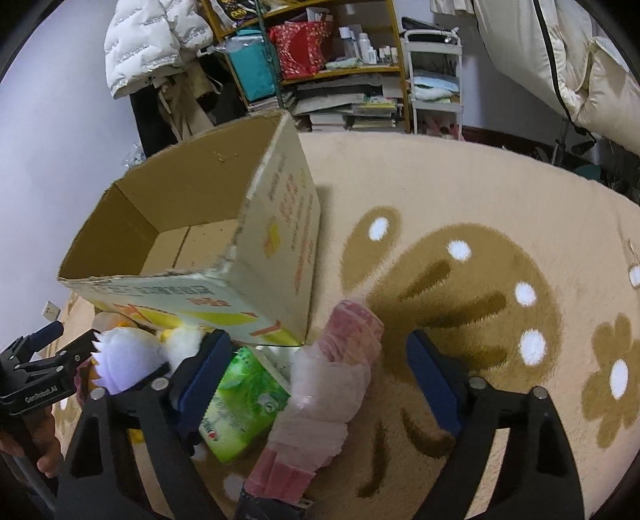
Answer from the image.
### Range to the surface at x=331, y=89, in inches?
32.7 inches

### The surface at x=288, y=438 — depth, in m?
0.105 meters

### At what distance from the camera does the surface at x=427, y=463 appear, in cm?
10.7 centimeters

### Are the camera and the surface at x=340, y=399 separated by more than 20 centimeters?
no

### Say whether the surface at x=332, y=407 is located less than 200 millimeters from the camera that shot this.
yes

